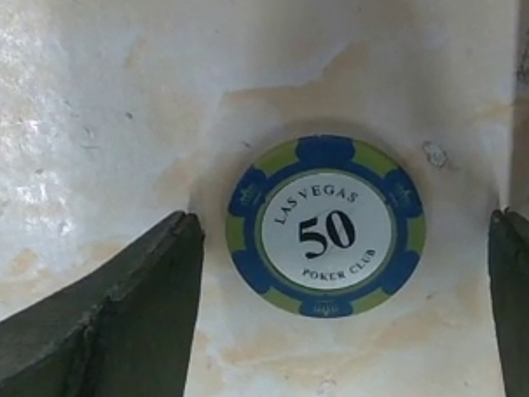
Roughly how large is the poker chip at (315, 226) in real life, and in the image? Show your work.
Physical size ~ 4.0 cm
Edge pixels: (227, 226), (425, 226)
Size in the image = 425 - 227 = 198 px
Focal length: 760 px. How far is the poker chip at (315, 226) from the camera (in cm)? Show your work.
Depth = focal length * physical size / size in the image = 760 * 4.0 / 198 = 15.4 cm
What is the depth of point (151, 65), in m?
0.141
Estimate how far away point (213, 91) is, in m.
0.143
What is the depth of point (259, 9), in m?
0.138
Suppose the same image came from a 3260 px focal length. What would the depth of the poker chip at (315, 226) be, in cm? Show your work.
Depth = focal length * physical size / size in the image = 3260 * 4.0 / 198 = 65.9 cm
